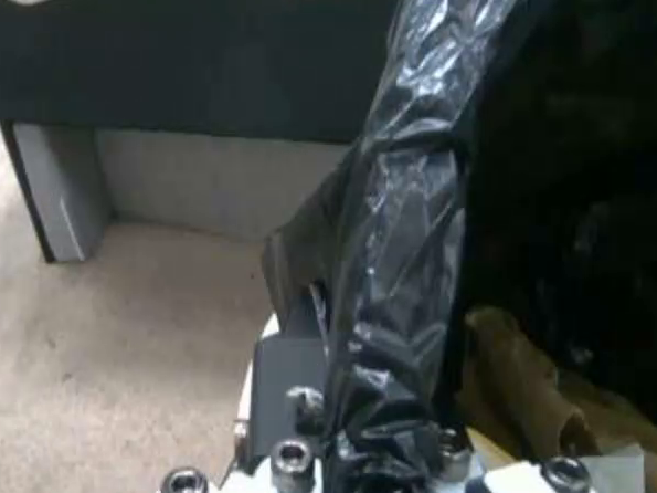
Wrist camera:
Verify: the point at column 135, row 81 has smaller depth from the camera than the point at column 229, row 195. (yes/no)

yes

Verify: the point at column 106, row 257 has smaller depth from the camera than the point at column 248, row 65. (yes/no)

no

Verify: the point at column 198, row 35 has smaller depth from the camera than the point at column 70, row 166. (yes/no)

yes

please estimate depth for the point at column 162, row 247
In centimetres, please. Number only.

78

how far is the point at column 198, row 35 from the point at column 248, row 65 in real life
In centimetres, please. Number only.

5

